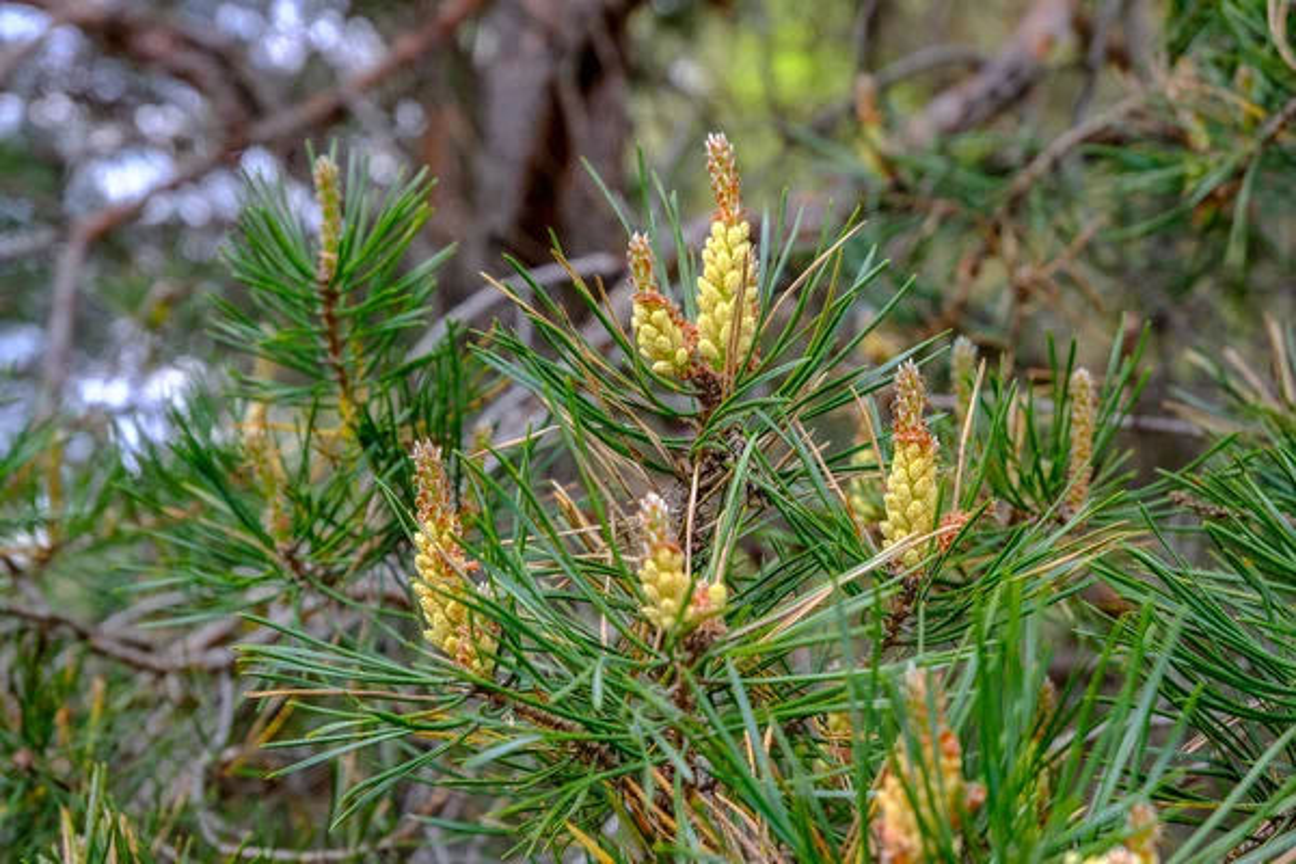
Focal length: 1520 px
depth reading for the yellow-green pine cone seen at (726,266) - 32.4 cm
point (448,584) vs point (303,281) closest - point (448,584)
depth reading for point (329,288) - 42.5 cm
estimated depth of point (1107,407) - 38.8 cm
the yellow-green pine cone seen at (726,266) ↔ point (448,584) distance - 8.9 cm
